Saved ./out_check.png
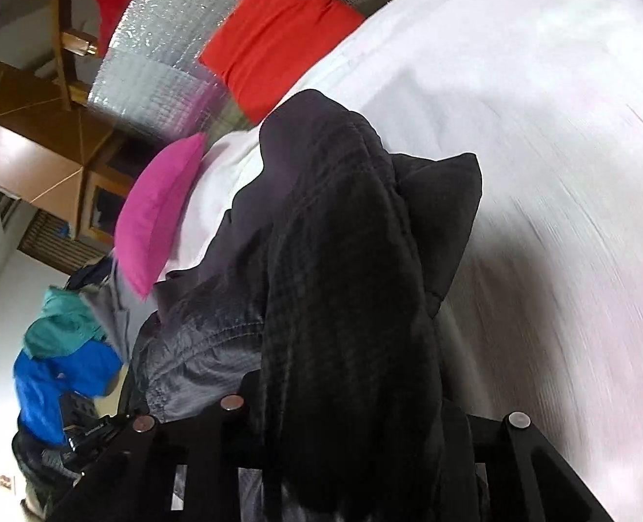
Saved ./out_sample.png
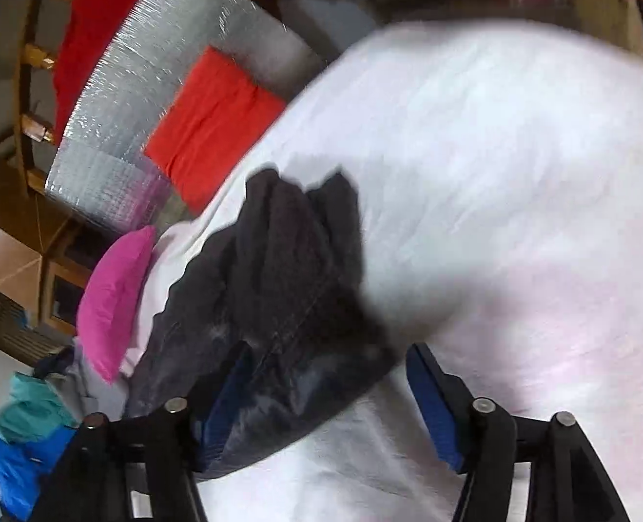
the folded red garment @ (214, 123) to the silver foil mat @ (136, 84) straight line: 13.9 inches.
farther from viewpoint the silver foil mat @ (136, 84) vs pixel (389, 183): The silver foil mat @ (136, 84).
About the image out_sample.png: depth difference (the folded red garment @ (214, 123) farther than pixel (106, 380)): 6.0 inches.
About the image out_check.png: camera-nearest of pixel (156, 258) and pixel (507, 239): Pixel (507, 239).
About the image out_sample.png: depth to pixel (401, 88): 11.9 inches.
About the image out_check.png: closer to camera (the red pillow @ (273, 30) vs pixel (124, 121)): The red pillow @ (273, 30).
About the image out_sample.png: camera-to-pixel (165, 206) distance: 40.2 inches.
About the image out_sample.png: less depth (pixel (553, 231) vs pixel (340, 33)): Pixel (553, 231).
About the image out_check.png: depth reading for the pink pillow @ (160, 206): 22.7 inches.
